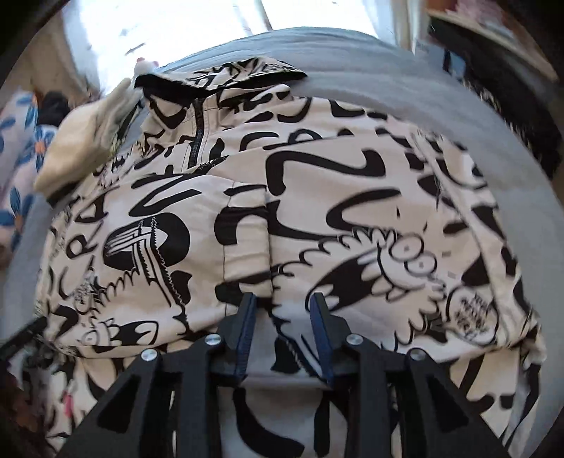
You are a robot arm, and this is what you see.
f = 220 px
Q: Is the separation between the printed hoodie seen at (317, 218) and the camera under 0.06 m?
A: no
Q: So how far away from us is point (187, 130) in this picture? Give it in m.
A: 0.242 m
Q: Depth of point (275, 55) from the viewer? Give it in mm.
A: 385 mm
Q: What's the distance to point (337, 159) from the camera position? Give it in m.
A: 0.174 m
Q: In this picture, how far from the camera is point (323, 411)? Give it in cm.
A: 8.9 cm
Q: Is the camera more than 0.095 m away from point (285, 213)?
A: yes
